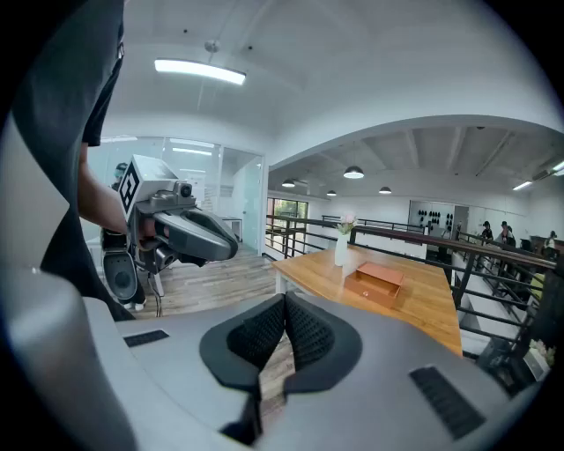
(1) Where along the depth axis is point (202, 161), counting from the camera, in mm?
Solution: 2351 millimeters
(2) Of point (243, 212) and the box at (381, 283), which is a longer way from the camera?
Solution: Point (243, 212)
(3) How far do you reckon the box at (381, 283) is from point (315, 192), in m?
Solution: 6.787 meters
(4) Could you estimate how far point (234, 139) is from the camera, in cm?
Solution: 254.2 centimeters
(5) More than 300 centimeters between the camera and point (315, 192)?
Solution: Yes
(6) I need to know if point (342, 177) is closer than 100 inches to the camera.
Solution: No
